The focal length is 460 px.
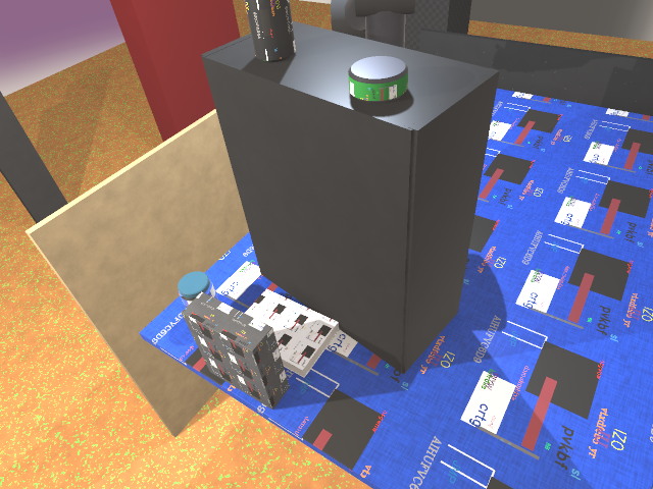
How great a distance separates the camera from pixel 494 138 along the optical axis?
5.298 feet

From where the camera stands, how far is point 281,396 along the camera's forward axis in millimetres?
970

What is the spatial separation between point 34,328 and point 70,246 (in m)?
1.46

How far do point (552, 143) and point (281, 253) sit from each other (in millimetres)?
1055

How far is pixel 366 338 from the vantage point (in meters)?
1.02

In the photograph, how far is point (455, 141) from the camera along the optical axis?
68.5cm

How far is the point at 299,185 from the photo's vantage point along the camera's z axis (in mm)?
855

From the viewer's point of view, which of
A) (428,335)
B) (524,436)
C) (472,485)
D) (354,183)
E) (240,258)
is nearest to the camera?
(354,183)

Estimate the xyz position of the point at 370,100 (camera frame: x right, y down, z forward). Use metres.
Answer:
(0.062, -0.201, 0.649)

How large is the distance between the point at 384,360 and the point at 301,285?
25.6 centimetres

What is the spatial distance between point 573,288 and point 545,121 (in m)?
0.80

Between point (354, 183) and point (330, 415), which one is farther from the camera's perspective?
point (330, 415)

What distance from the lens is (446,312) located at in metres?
1.02

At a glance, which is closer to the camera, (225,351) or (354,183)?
(354,183)

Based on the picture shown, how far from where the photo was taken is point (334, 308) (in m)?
1.04

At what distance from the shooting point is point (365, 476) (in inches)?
33.43

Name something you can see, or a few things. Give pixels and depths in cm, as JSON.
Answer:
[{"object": "box", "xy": [238, 348], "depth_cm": 84.1}, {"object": "book", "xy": [295, 330], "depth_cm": 105.9}, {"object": "can", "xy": [378, 78], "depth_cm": 63.0}]

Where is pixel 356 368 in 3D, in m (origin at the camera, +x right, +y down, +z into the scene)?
(0.065, 0.270, 1.011)
